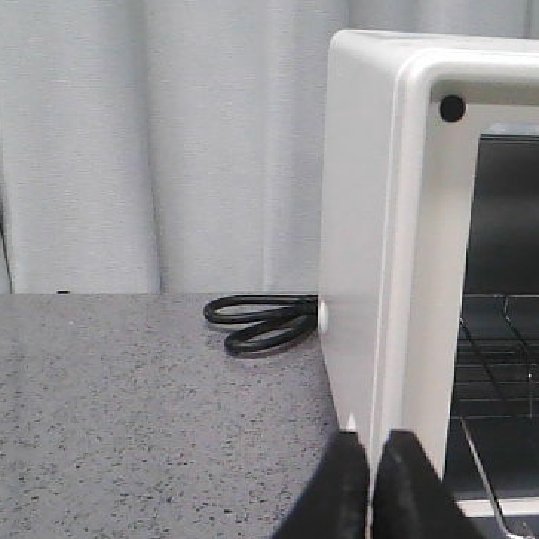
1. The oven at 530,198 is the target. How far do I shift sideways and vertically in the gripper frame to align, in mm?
It's 108 millimetres right and 48 millimetres down in the gripper's frame.
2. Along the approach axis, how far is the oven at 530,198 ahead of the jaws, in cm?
36.9 centimetres more.
